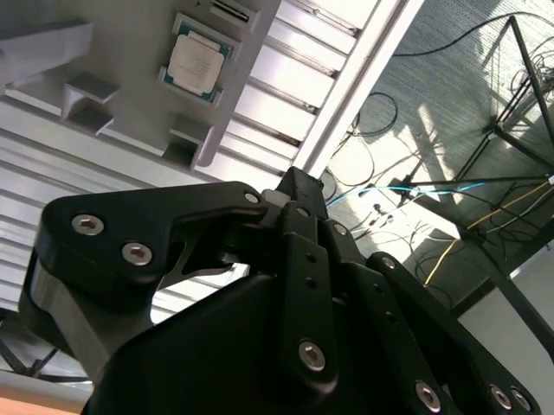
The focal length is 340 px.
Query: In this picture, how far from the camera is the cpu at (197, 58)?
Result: 30.0cm
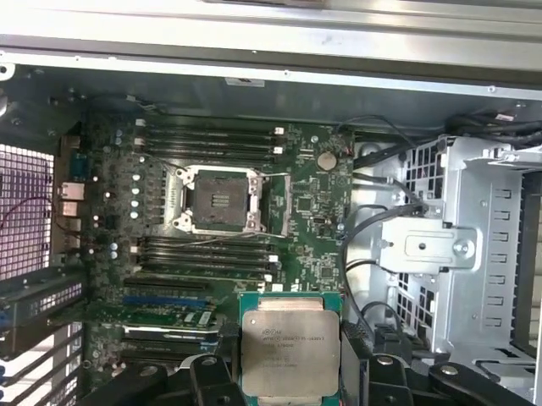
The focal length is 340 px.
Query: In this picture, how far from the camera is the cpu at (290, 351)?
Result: 14.6cm
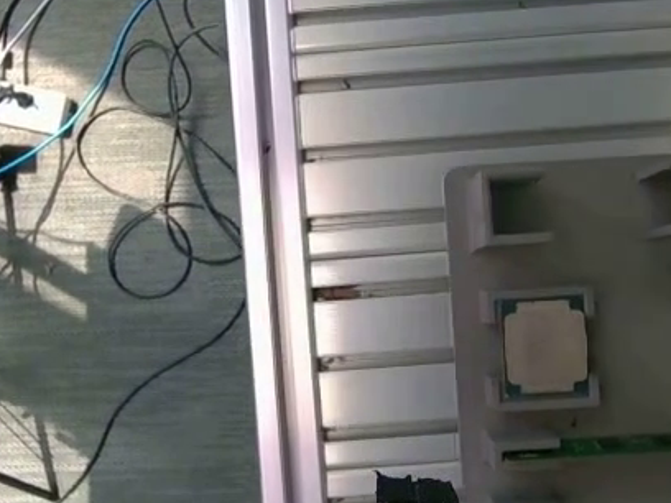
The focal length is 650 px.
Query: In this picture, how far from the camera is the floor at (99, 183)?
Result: 125.6cm
